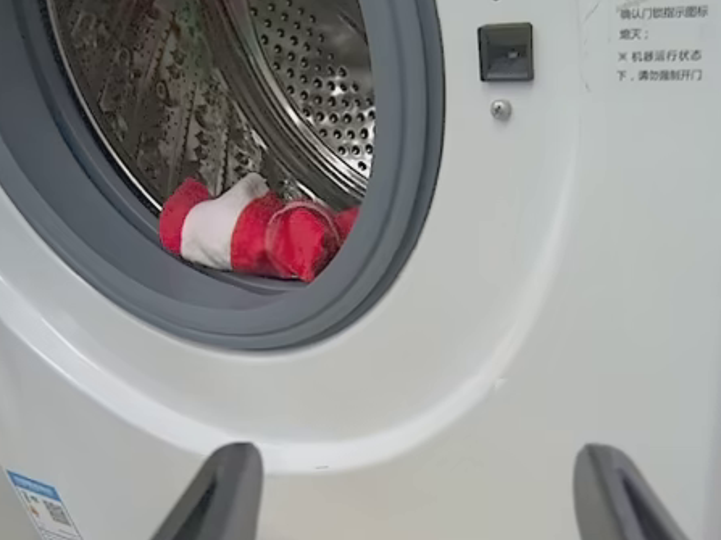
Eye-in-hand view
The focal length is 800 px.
farthest of the spot at pixel (x=107, y=431) and the spot at pixel (x=691, y=421) ... the spot at pixel (x=107, y=431)
viewer distance to the spot at pixel (x=226, y=158) ... 25.0 inches
range to the spot at pixel (x=60, y=427) ... 23.6 inches
the spot at pixel (x=107, y=431) → the spot at pixel (x=226, y=158) length ... 8.9 inches
depth order the spot at pixel (x=260, y=182) vs the spot at pixel (x=563, y=519) - farther ... the spot at pixel (x=260, y=182)
the spot at pixel (x=587, y=12) distance from lens ... 10.9 inches
measured distance the spot at pixel (x=260, y=182) to the spot at pixel (x=60, y=427) ... 9.5 inches
